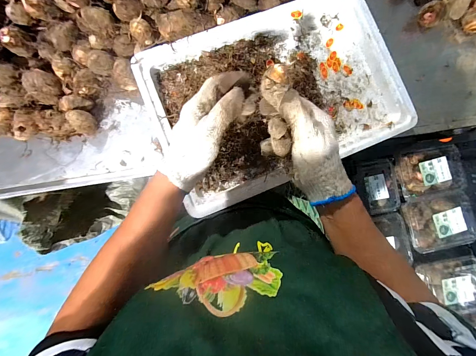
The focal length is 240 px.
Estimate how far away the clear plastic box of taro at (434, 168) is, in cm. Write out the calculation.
Endpoints: (396, 176), (461, 165)
Actual size: about 17.4 cm
Size in pixels = sqrt((461 - 396)^2 + (176 - 165)^2) = 66 px
Distance = focal length * actual size / size in pixels = 240 * 17.4 / 66 = 63.3 cm
